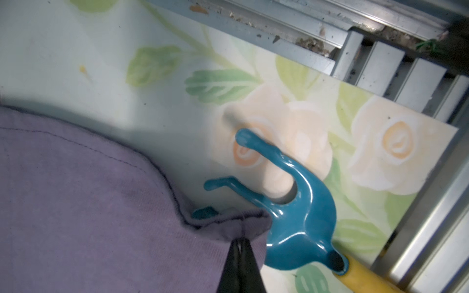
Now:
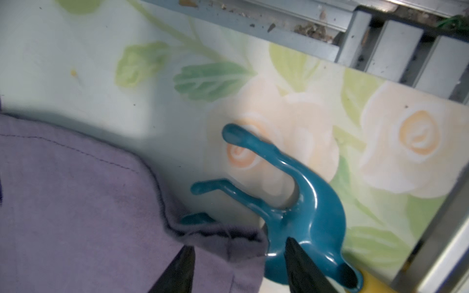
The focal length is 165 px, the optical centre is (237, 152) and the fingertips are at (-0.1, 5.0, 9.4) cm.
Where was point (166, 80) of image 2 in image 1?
[178, 82]
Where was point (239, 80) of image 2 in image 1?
[247, 87]
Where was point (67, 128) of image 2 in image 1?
[75, 124]
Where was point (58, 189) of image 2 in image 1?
[62, 183]
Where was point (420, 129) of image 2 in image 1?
[399, 137]
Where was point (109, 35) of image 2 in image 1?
[121, 35]
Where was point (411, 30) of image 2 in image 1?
[395, 51]
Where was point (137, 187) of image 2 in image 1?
[145, 182]
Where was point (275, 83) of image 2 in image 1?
[280, 91]
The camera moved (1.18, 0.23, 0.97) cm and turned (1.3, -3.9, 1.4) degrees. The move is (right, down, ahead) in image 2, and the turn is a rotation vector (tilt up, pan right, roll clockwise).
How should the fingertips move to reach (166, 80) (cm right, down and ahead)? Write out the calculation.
In image 1: (178, 82)
Lens distortion: small
Without the rotation = (178, 82) rotated by (-1.3, 3.9, -1.4) degrees = (189, 89)
Parallax in x = 189 - 166 = 23 px
Pixels from centre = 189 - 237 = -48 px
Depth = (focal length * move right - pixels from centre * move ahead) / parallax = (165 * 1.18 - (-48) * 0.97) / 23 = (194.7 - (-46.56)) / 23 = 241.26 / 23 = 10.5 cm
Right of the camera ≈ -4.5 cm
Down from the camera ≈ -4.3 cm
Offset = (right, down, depth) - fingertips = (-4.5, -4.3, 10.5) - (-0.1, 5.0, 9.4) = (-4.4, -9.3, 1.1) cm
Would the fingertips close on that exact spot? no
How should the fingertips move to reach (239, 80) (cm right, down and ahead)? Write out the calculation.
In image 1: (247, 87)
Lens distortion: small
Without the rotation = (247, 87) rotated by (-1.3, 3.9, -1.4) degrees = (257, 91)
Parallax in x = 257 - 239 = 18 px
Pixels from centre = 257 - 237 = 20 px
Depth = (focal length * move right - pixels from centre * move ahead) / parallax = (165 * 1.18 - 20 * 0.97) / 18 = (194.7 - 19.4) / 18 = 175.3 / 18 = 9.7 cm
Right of the camera ≈ 0.1 cm
Down from the camera ≈ -4.0 cm
Offset = (right, down, depth) - fingertips = (0.1, -4.0, 9.7) - (-0.1, 5.0, 9.4) = (0.2, -9.0, 0.3) cm
Would the fingertips close on that exact spot? no
